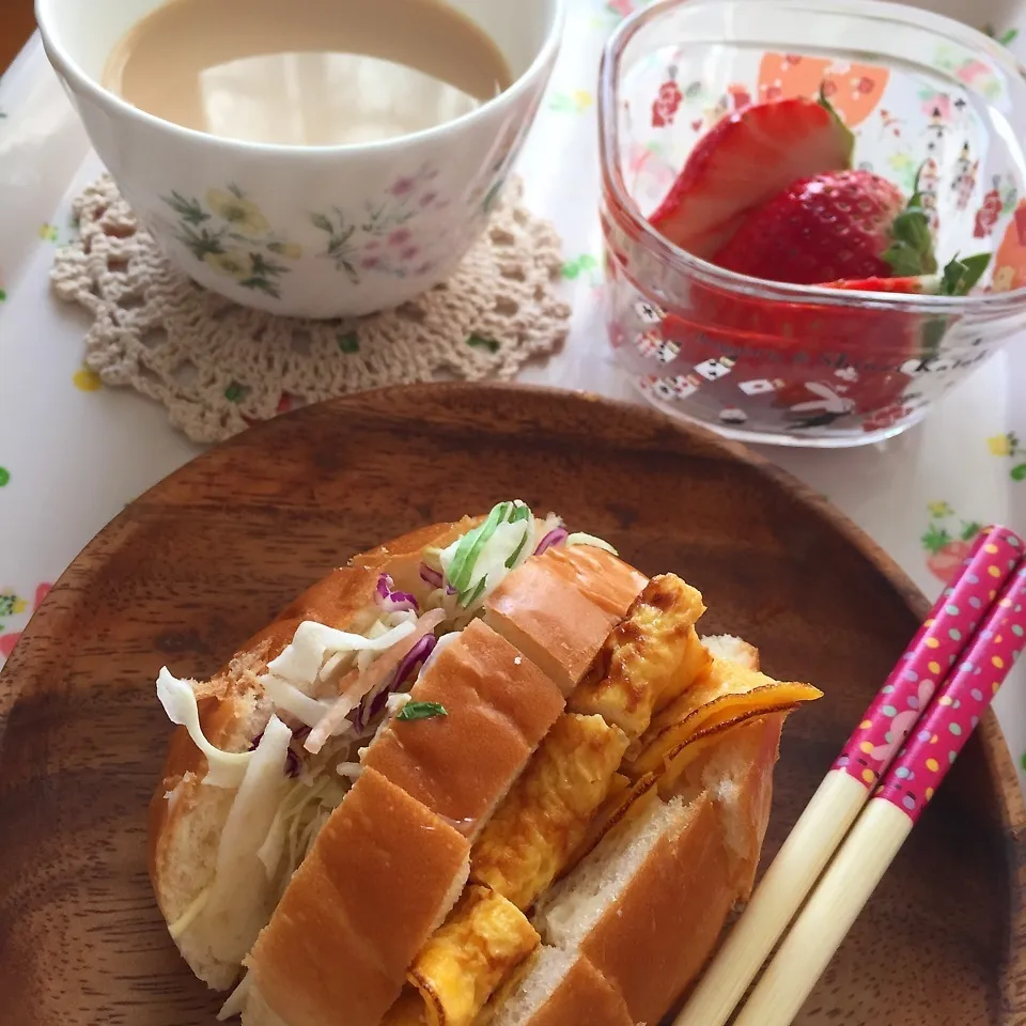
**Question:** Find the distance between the fresh strawberry near (833, 233) and the camera.
**Answer:** 33 cm

**Question:** Estimate the camera's range to the beige lace doily near (291, 352).
**Answer:** 34 cm

**Question:** How far is the sliced strawberry near (749, 168) from me, looking through this camera?
**Answer:** 35 cm

**Question:** Does the sliced hot dog bun near (235, 732) fall at a range of less than 50 cm from the camera?
**Answer:** yes

**Question:** Checking: how far is the spot at pixel (908, 482) from my camera right now?
**Answer:** 35 cm

**Question:** Next, the distance between the sliced hot dog bun near (235, 732) and the beige lace doily near (291, 352).
**Answer:** 9 cm

**Question:** Report the depth value at the spot at pixel (343, 286).
**Answer:** 32 cm

**Question:** From the fresh strawberry near (833, 233), how far is the sliced strawberry near (749, 168)?
**Answer:** 3 cm

